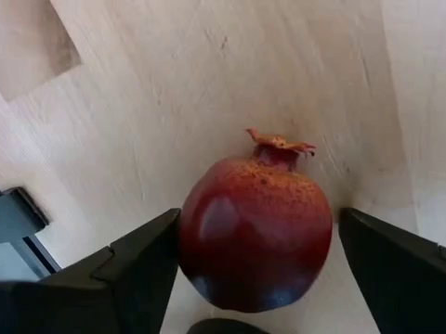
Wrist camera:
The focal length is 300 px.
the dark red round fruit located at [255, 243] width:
4.5 cm
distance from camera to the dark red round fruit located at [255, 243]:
8.1 cm
